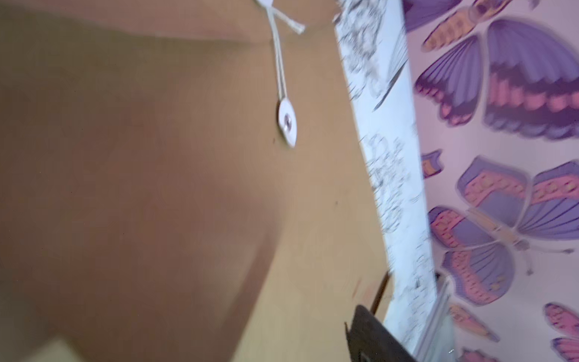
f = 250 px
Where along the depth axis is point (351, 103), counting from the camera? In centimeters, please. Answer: 23.7
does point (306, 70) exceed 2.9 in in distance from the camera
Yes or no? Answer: yes
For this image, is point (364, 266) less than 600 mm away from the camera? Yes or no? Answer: yes
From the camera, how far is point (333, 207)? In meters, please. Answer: 0.218
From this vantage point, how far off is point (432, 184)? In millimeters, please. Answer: 427
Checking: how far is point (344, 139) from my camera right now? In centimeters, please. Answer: 22.8
